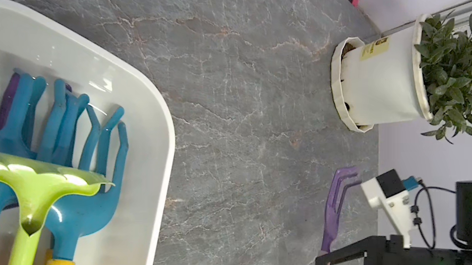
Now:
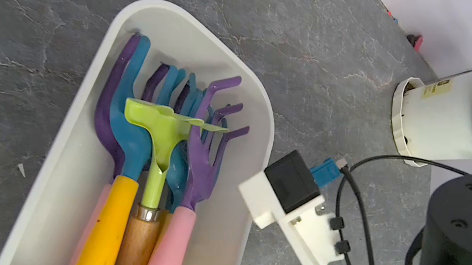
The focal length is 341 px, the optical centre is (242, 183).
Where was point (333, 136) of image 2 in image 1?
[265, 116]
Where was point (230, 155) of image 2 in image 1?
[130, 168]
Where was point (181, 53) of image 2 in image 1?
[37, 54]
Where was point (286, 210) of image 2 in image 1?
moved
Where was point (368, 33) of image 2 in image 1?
out of view
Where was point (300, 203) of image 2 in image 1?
moved
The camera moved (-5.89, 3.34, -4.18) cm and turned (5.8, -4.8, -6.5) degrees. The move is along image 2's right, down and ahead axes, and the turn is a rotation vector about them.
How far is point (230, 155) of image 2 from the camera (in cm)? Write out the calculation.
Same point in image 1: (130, 168)
Lens distortion: small
Corrected for the turn = (130, 168) rotated by (-5.8, 4.8, 6.5) degrees = (161, 192)
Parallax in x = 161 − 230 = -69 px
Pixels from centre = 161 − 242 = -81 px
Depth = (focal length × move right − pixels from centre × move ahead) ÷ parallax = (341 × (-5.89) − (-81) × (-4.18)) ÷ (-69) = (-2008.49 − 338.58) ÷ (-69) = -2347.07 ÷ (-69) = 34.0 cm
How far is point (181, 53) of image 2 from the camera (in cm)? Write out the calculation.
Same point in image 1: (37, 54)
Lens distortion: small, but non-square pixels can throw off triangulation
Depth ≈ 29.5 cm
